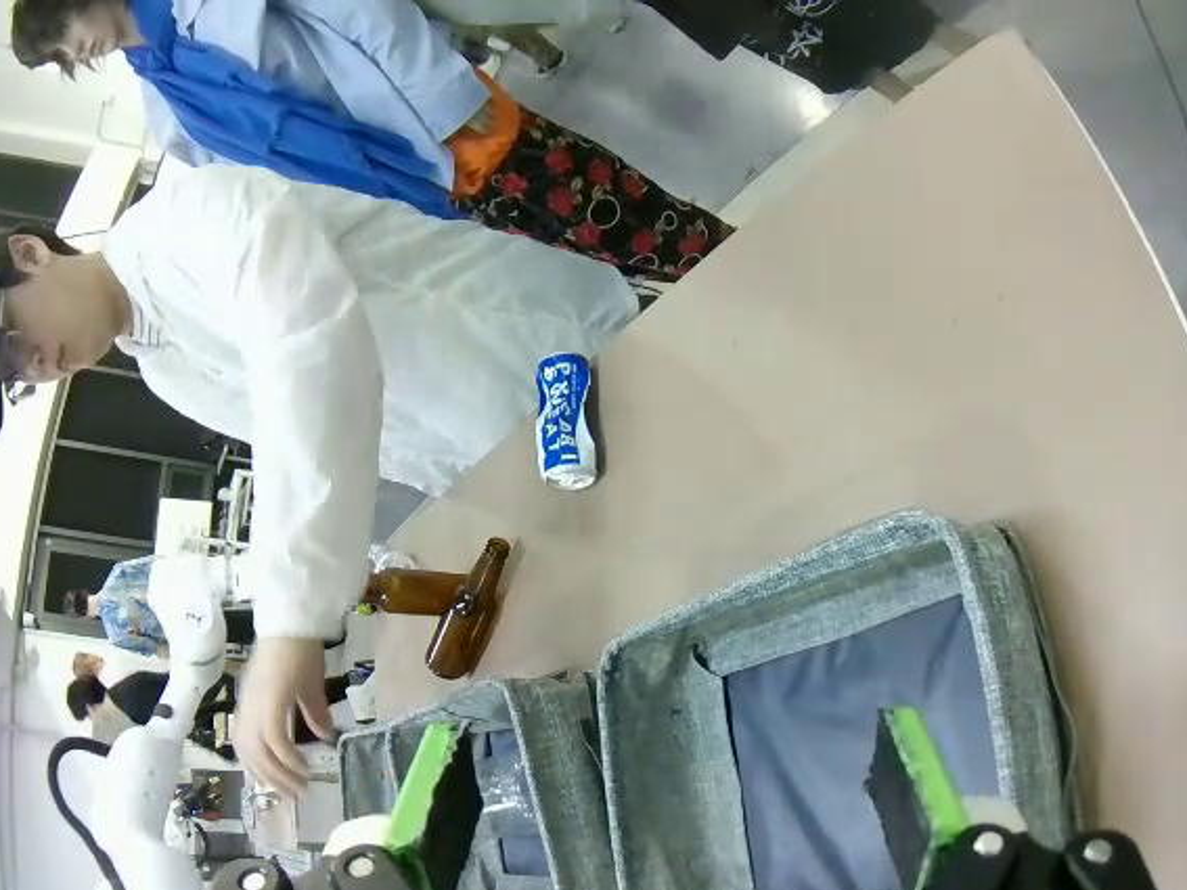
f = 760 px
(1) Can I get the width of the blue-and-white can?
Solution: approximately 49 millimeters
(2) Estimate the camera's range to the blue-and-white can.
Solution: approximately 678 millimeters
